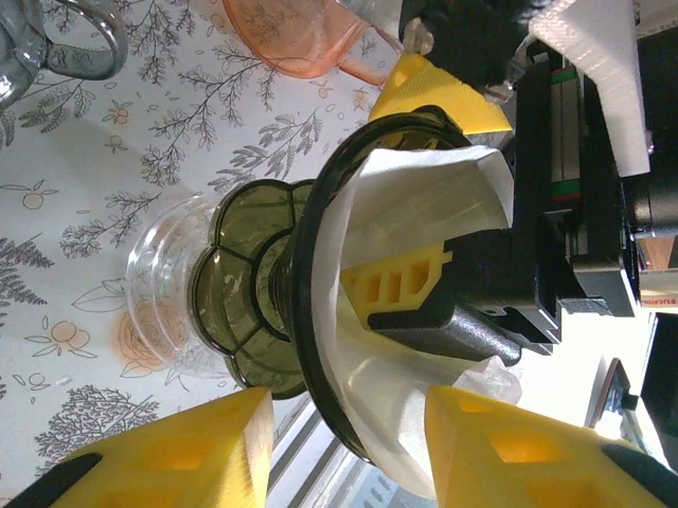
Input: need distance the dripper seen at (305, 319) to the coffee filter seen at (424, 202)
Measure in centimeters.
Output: I'd say 6 centimeters.
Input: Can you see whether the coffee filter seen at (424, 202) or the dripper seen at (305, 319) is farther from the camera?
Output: The farther one is the coffee filter.
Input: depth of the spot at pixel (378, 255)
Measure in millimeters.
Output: 144 millimeters from the camera.
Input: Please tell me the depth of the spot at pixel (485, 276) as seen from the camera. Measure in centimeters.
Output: Around 10 centimeters.
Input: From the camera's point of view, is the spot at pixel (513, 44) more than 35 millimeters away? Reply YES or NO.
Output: YES
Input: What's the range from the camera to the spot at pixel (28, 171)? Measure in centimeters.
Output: Roughly 20 centimeters from the viewpoint.
